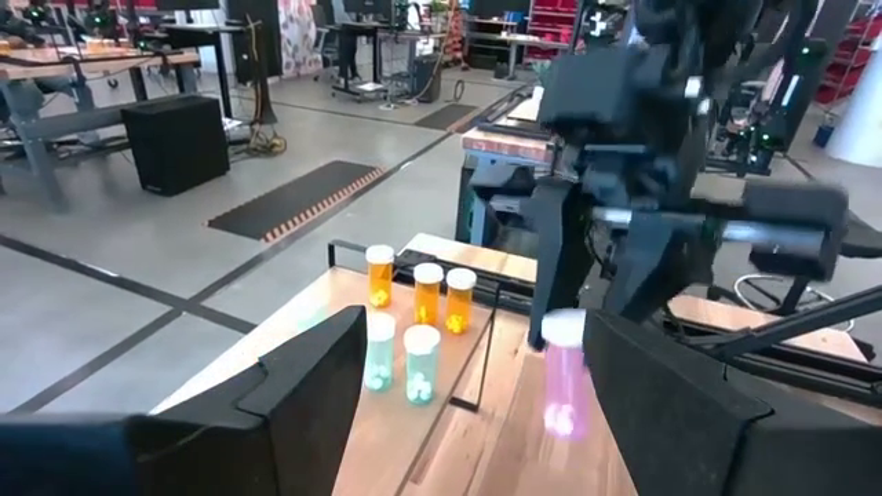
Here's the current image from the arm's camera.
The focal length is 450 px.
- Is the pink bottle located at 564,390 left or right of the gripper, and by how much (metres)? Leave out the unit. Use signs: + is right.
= 0.04
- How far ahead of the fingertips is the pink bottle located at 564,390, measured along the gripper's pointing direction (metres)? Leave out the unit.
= 0.07
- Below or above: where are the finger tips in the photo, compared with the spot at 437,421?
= above
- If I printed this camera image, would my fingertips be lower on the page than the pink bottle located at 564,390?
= no
